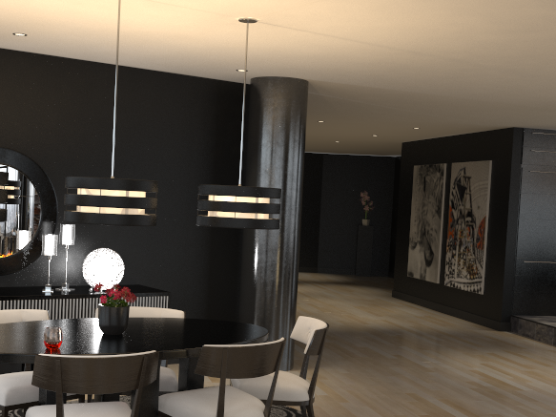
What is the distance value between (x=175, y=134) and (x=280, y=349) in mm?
3561

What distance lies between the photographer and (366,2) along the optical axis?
4.82 m

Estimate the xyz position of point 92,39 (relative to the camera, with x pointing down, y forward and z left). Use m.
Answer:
(-1.27, 6.32, 1.40)

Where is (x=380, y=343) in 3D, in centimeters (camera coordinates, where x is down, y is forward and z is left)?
(158, 986, -120)

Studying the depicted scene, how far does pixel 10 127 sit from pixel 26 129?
0.46ft

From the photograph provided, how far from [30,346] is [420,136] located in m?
10.2

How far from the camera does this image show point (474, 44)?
5897mm

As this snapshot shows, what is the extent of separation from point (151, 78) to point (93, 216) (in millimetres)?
3324

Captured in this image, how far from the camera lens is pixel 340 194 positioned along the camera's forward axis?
63.3 ft

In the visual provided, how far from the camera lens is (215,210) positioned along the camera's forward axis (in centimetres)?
518

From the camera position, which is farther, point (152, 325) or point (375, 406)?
point (375, 406)

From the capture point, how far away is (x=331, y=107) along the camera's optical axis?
33.1 ft

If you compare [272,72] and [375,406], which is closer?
[375,406]

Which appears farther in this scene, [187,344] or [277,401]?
[277,401]

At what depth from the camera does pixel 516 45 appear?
587 centimetres

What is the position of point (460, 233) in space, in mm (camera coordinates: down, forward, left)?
(373, 12601, -2693)

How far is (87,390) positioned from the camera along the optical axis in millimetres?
4028

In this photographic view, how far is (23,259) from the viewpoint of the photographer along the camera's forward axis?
700cm

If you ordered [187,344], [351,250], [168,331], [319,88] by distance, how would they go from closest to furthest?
[187,344], [168,331], [319,88], [351,250]

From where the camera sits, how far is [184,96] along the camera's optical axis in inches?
312

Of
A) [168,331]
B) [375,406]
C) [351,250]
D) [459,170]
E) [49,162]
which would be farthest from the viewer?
[351,250]

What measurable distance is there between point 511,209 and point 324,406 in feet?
18.8

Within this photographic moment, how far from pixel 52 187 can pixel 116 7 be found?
94.5 inches
